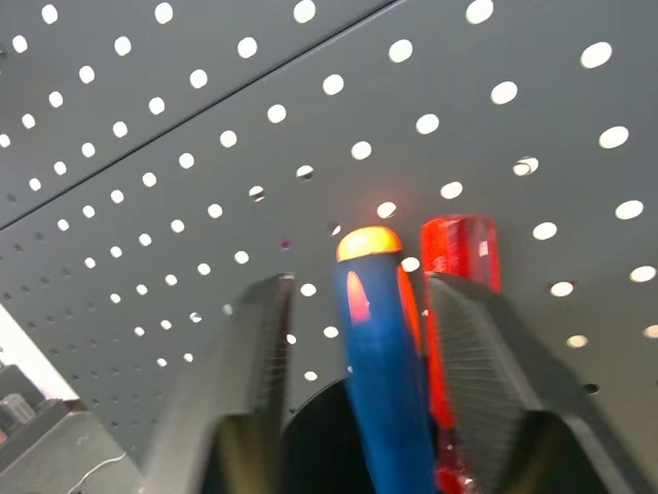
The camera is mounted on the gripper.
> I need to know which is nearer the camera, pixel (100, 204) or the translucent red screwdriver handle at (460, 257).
The nearer one is the translucent red screwdriver handle at (460, 257).
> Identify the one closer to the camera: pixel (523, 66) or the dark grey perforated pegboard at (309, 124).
Pixel (523, 66) is closest.
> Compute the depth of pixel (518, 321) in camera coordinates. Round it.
Somewhere near 8 centimeters.
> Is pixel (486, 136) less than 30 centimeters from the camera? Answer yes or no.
yes
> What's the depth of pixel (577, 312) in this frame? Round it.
Approximately 14 centimeters.
